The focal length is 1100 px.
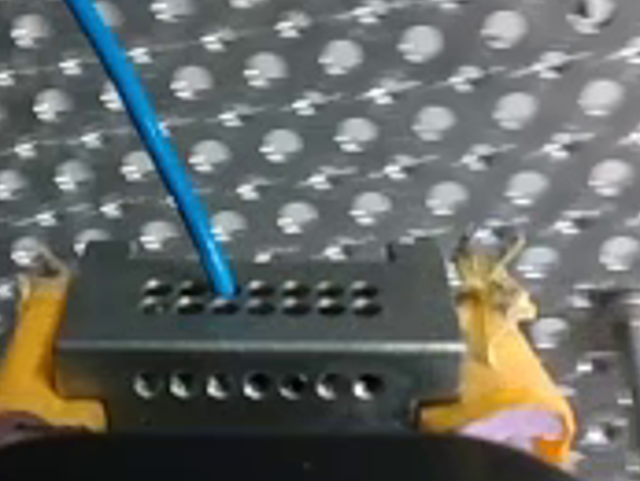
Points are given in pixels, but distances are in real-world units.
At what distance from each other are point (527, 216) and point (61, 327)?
0.588 ft

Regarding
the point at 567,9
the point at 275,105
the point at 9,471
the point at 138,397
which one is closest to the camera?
the point at 9,471

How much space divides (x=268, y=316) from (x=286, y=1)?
162 millimetres

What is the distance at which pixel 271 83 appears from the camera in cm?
28.4

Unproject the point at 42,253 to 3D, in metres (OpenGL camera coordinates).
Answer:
(-0.080, -0.004, -0.314)

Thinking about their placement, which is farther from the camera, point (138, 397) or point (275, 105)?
point (275, 105)

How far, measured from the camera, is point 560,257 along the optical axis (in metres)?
0.29

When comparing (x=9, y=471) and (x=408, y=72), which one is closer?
(x=9, y=471)

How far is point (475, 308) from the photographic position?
139 millimetres

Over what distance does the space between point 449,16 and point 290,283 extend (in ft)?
0.50

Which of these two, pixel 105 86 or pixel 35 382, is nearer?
pixel 35 382

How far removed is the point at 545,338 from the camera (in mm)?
298

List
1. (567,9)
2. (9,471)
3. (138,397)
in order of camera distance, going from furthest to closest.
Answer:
(567,9)
(138,397)
(9,471)

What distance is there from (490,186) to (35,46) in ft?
0.41

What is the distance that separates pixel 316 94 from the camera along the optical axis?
28.4cm

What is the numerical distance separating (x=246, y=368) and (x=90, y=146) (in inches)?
7.36

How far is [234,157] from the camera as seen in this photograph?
294 mm

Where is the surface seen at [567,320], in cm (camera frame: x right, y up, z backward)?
(6.5, -2.1, -29.5)

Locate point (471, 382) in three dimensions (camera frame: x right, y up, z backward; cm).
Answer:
(1.8, -1.7, -13.0)

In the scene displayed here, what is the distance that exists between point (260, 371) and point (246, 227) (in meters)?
0.18

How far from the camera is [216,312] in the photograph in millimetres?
130

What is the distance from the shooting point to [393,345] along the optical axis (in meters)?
0.12

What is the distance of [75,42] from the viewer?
11.40 inches
